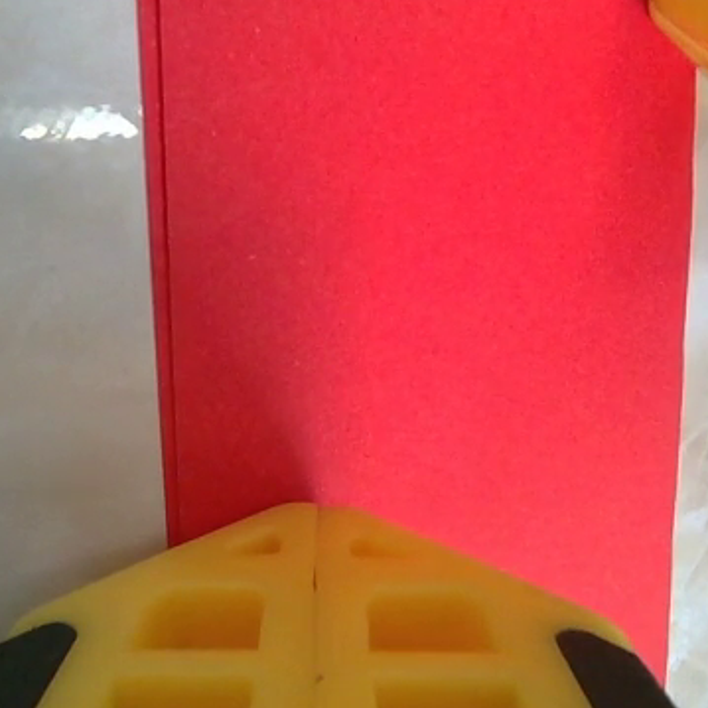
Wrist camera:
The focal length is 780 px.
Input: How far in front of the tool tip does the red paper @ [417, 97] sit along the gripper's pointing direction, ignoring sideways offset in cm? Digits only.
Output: 1.9
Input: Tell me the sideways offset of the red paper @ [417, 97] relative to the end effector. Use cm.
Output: right by 1.1
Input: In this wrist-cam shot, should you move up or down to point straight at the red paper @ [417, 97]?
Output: up
